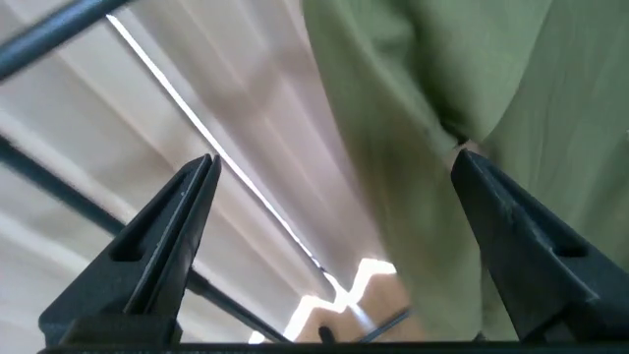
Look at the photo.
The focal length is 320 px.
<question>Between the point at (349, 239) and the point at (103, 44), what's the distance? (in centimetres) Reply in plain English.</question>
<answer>Straight-line distance, the point at (349, 239) to the point at (103, 44): 74.2 cm.</answer>
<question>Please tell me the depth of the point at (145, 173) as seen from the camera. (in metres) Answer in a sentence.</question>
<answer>In this image, the depth of the point at (145, 173) is roughly 0.607 m.</answer>
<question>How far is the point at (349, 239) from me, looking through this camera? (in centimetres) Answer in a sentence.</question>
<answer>The depth of the point at (349, 239) is 94.3 cm.</answer>
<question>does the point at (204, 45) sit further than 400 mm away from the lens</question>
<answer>yep</answer>
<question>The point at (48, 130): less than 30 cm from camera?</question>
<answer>nope</answer>
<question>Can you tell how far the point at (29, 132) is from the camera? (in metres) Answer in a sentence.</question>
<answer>The depth of the point at (29, 132) is 0.495 m.</answer>
